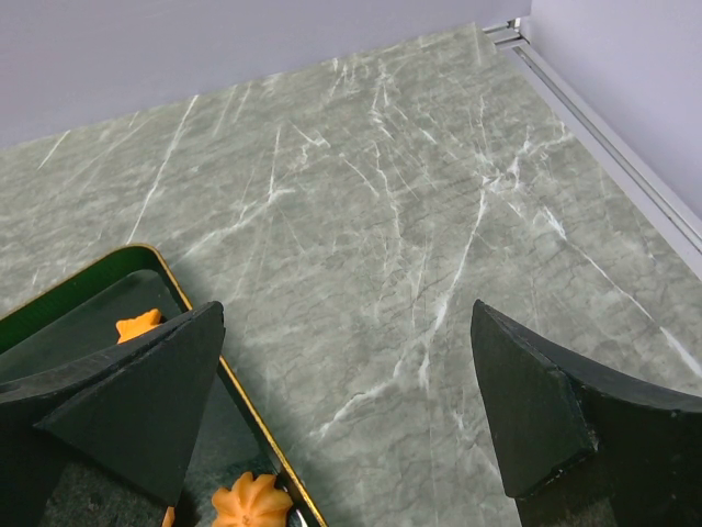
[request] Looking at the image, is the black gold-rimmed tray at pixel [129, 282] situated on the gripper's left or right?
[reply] I'd say left.
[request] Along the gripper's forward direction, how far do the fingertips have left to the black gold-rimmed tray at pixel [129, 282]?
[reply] I'd say 11.4 cm.
